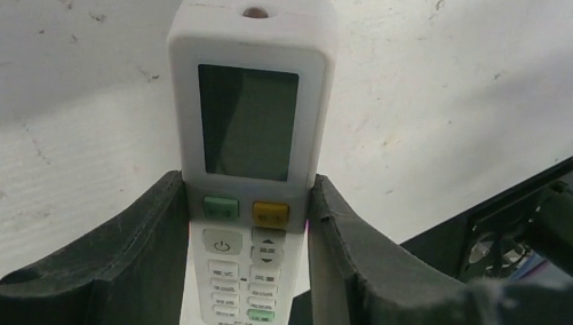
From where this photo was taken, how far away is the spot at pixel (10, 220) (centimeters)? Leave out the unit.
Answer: 18.5
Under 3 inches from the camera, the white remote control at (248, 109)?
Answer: No.
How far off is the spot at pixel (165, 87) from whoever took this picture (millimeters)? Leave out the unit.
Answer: 192
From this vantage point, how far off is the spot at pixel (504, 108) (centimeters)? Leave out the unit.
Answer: 34.6
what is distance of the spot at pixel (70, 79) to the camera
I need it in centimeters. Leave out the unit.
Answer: 16.9
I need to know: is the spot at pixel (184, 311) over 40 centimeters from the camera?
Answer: No.
